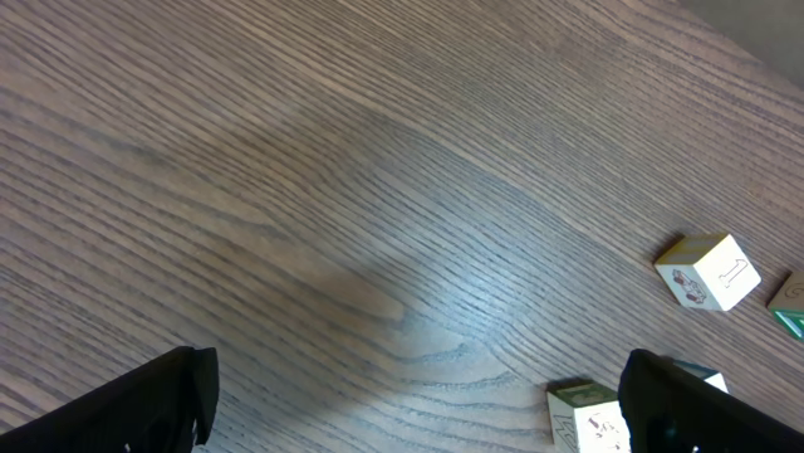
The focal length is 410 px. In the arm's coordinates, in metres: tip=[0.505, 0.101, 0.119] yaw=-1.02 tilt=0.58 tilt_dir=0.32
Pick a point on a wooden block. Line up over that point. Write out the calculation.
Wooden block: at (785, 306)
Going straight down, the gripper lands at: (367, 316)
Gap right in the image: about 0.247 m
Gap up in the image: about 0.006 m
Image right, in the arm's axes = (cos(yaw), sin(yaw)) = (cos(-1.02), sin(-1.02)) = (0.523, -0.852)
Image up, in the arm's axes = (-sin(yaw), cos(yaw)) = (0.852, 0.523)
Move = gap right * image right + gap up * image up = 0.247 * (0.523, -0.852) + 0.006 * (0.852, 0.523) = (0.134, -0.207) m
Target = tip + move = (0.505, 0.101) + (0.134, -0.207) = (0.639, -0.106) m
Distance to move = sqrt(0.134^2 + (-0.207)^2) = 0.247 m
Already lined up (within 0.02 m)? 0.247 >= 0.02, so no
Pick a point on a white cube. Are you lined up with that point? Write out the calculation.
White cube: at (705, 268)
Going straight down, the gripper lands at: (367, 316)
Gap right in the image: about 0.174 m
Gap up in the image: about 0.027 m
Image right, in the arm's axes = (cos(yaw), sin(yaw)) = (cos(-1.02), sin(-1.02)) = (0.523, -0.852)
Image up, in the arm's axes = (-sin(yaw), cos(yaw)) = (0.852, 0.523)
Move = gap right * image right + gap up * image up = 0.174 * (0.523, -0.852) + 0.027 * (0.852, 0.523) = (0.114, -0.134) m
Target = tip + move = (0.505, 0.101) + (0.114, -0.134) = (0.619, -0.033) m
Distance to move = sqrt(0.114^2 + (-0.134)^2) = 0.176 m
Lined up (within 0.02 m)? 0.176 >= 0.02, so no
